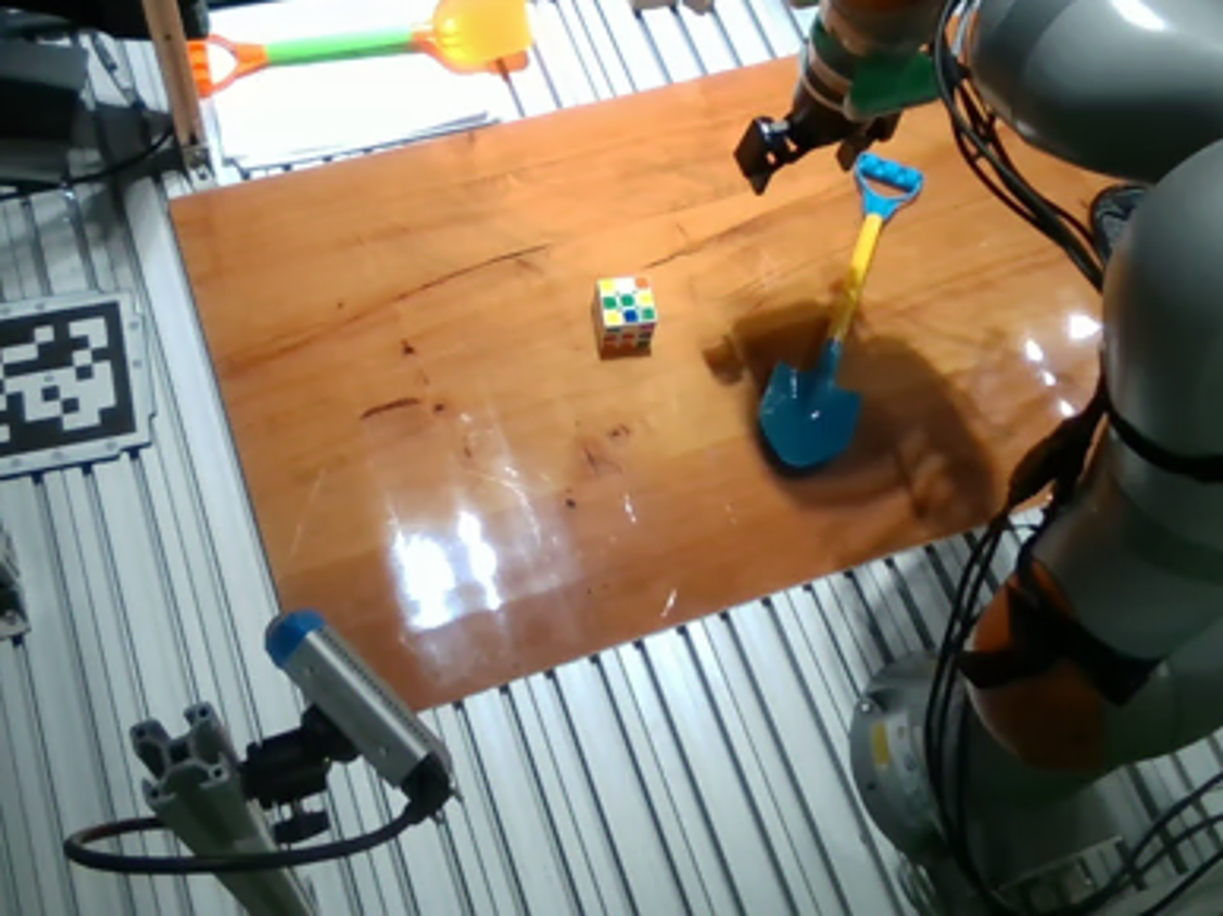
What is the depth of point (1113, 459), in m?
0.867
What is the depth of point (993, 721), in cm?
96.9
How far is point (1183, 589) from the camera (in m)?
0.865
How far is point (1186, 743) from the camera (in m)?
0.960
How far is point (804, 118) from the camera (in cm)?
122.3
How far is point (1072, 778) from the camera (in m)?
0.971
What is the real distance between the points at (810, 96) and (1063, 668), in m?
0.514
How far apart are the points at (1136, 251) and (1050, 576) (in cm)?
27.9
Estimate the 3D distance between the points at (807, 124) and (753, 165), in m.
0.060
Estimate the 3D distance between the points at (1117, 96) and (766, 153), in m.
0.448
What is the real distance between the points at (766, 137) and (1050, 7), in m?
0.403
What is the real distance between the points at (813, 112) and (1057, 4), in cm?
37.4
